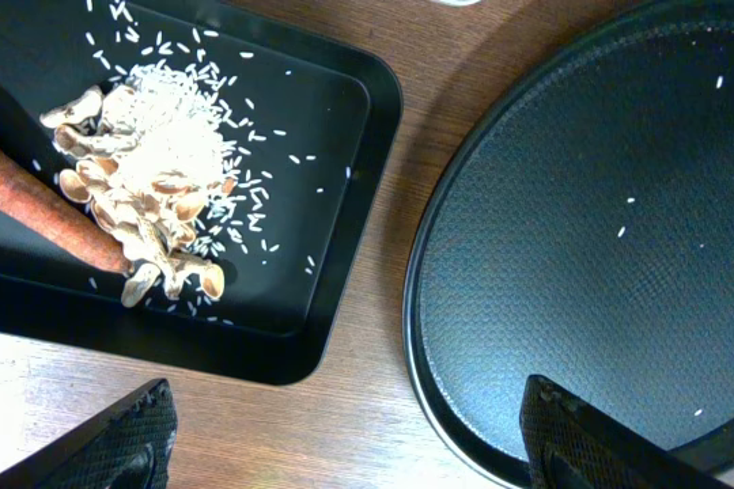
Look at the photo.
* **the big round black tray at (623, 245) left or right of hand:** Right.
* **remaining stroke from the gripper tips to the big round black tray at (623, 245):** 7.7 inches.
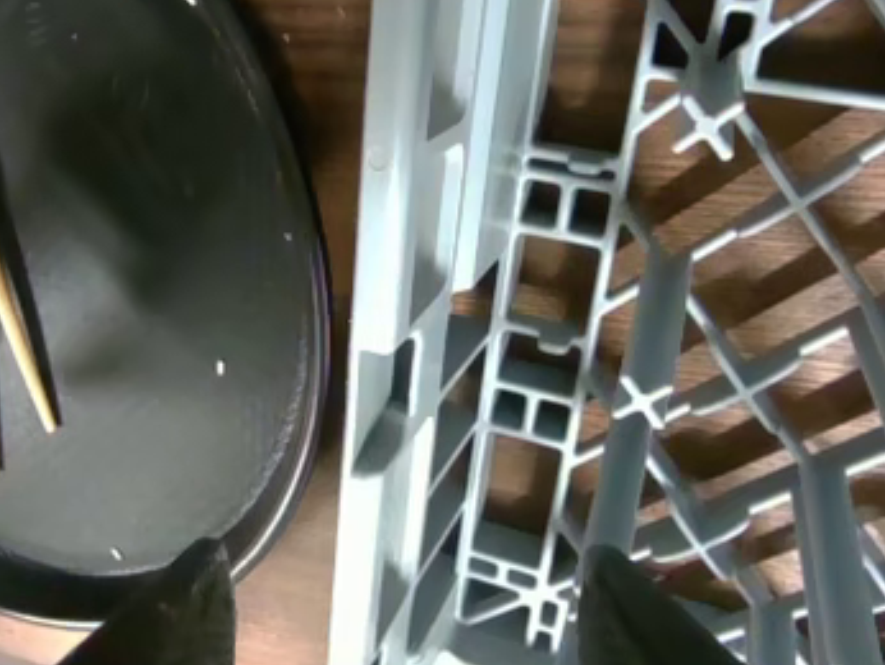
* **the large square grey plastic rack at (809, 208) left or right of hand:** Right.
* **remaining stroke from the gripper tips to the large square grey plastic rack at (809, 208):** 4.7 inches.
